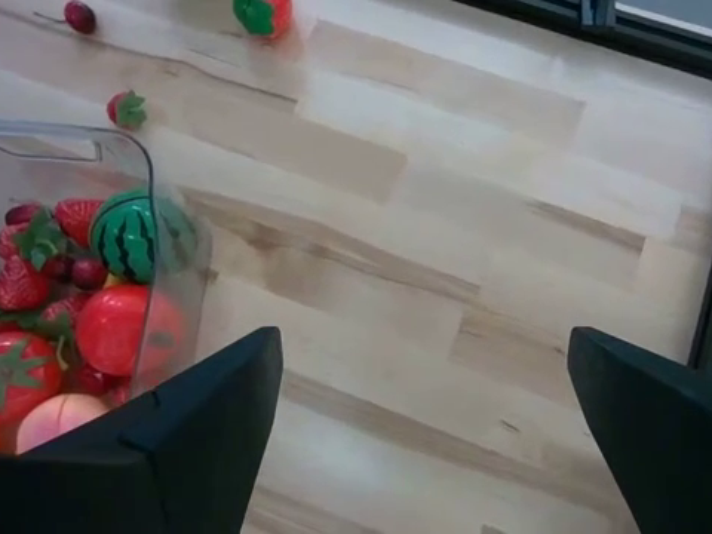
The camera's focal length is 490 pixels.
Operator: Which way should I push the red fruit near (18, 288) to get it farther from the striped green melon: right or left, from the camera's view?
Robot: left
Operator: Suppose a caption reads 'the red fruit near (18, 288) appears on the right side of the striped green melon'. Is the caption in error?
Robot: yes
